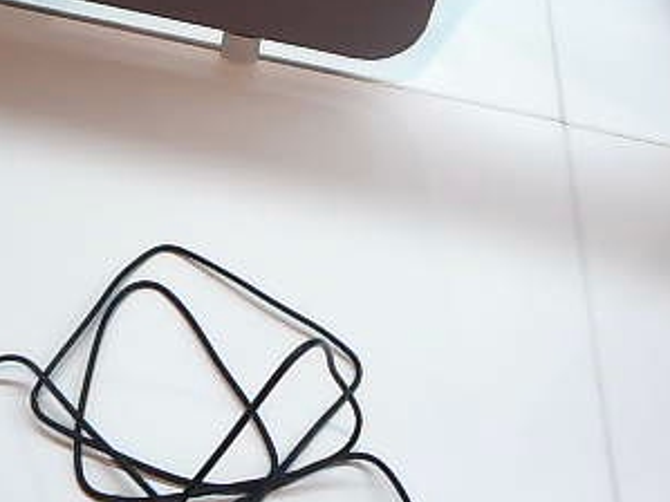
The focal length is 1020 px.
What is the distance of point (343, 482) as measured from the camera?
1.413 feet

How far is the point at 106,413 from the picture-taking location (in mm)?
426

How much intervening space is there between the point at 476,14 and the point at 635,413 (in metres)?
0.310

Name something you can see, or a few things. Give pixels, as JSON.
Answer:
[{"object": "black cable", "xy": [184, 397]}]

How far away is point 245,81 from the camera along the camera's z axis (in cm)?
59.1

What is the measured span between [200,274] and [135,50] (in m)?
0.174

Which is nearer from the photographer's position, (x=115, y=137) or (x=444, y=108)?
(x=115, y=137)

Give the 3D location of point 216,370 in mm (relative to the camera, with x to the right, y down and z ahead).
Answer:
(-52, 53, 452)

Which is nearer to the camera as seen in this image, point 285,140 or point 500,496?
point 500,496

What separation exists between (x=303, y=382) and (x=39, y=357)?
0.116 m

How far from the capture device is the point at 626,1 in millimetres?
741

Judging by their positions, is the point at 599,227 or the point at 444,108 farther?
the point at 444,108

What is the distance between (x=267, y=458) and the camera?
1.411 ft

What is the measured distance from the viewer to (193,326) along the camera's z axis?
18.23 inches

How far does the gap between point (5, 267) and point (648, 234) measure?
1.119 ft

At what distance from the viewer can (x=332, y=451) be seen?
439 millimetres

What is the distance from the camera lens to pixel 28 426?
414 millimetres

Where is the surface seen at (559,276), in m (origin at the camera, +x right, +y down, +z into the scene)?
(0.114, 0.012, 0.539)
